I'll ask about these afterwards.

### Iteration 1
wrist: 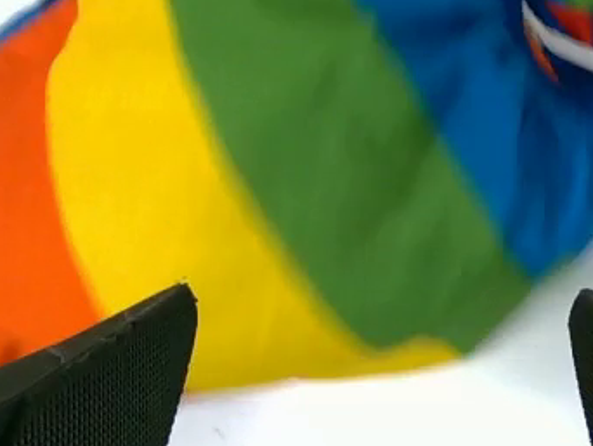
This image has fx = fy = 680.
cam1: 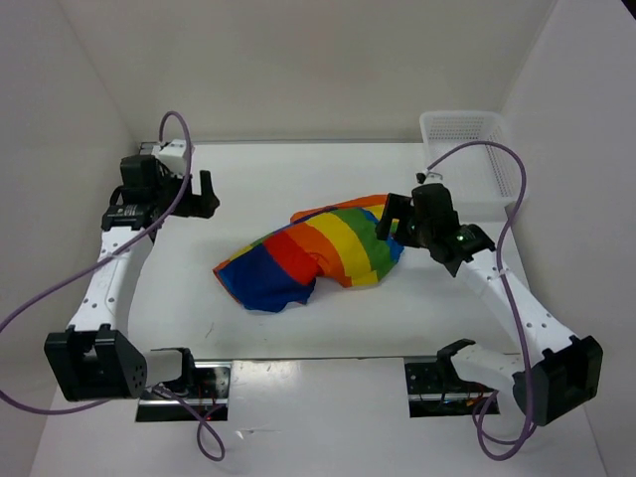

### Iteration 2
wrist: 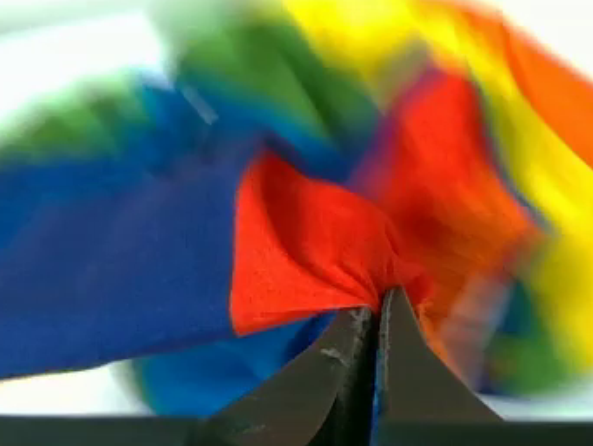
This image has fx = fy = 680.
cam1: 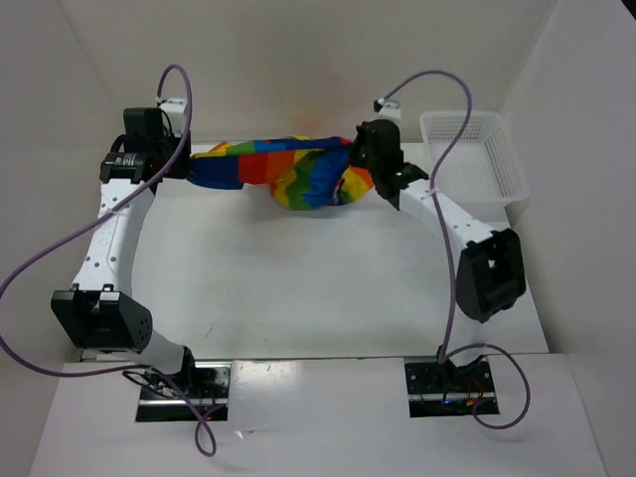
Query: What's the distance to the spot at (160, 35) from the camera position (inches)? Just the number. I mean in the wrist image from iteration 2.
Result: 21.4
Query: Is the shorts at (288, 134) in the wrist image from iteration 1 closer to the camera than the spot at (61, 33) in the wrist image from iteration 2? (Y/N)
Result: Y
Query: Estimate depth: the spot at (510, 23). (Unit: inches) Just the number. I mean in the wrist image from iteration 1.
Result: 9.6
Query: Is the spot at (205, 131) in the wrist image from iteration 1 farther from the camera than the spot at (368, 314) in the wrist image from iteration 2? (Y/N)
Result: Y
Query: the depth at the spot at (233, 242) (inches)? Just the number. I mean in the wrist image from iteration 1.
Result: 10.1
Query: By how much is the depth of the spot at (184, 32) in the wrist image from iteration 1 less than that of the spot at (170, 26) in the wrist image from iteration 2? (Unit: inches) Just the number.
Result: 11.0
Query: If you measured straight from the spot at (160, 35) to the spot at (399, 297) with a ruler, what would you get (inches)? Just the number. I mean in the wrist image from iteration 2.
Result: 17.9
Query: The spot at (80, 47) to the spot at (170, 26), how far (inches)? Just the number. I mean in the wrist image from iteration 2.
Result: 3.6
